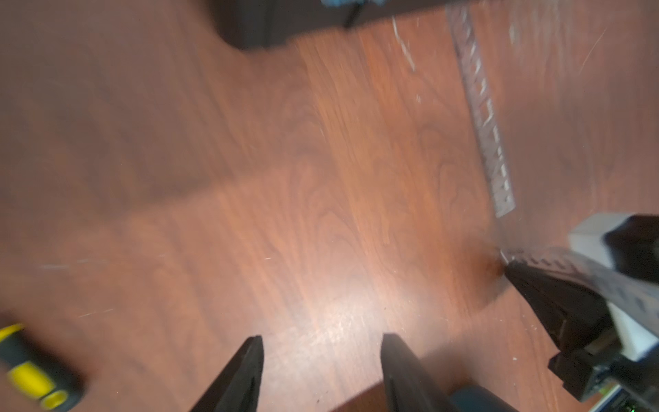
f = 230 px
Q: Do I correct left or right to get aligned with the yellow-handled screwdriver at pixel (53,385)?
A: Left, that's it.
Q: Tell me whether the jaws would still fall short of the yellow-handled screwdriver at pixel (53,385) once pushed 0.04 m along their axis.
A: No.
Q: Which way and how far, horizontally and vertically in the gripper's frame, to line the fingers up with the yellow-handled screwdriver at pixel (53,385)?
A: You'd move 0.170 m left and 0.069 m down.
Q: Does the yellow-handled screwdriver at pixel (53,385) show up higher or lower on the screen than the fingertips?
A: The yellow-handled screwdriver at pixel (53,385) is lower in the photo.
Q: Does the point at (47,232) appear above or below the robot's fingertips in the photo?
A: The point at (47,232) appears above the robot's fingertips in the photo.
